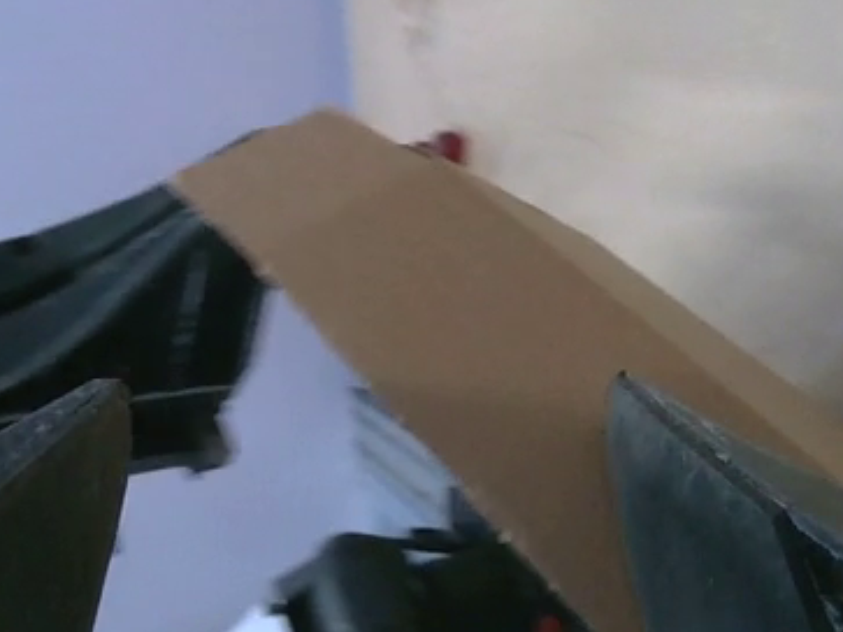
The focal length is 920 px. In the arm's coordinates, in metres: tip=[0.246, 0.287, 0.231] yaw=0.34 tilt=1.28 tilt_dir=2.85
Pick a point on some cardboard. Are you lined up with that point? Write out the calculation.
Cardboard: pixel (484, 319)
Going straight down, the gripper lands at: (473, 382)
Gap right in the image ≈ -0.013 m
Gap up in the image ≈ 0.007 m
Image right, in the arm's axes = (cos(yaw), sin(yaw)) = (cos(0.34), sin(0.34)) = (0.943, 0.333)
Image up, in the arm's axes = (-sin(yaw), cos(yaw)) = (-0.333, 0.943)
Move = gap right × image right + gap up × image up = -0.013 × (0.943, 0.333) + 0.007 × (-0.333, 0.943) = (-0.015, 0.002) m
Goal = tip + move = (0.246, 0.287) + (-0.015, 0.002) = (0.231, 0.289) m
Distance to move = √((-0.015)² + 0.002²) = 0.015 m
Lined up (within 0.02 m)? 0.015 < 0.02, so yes
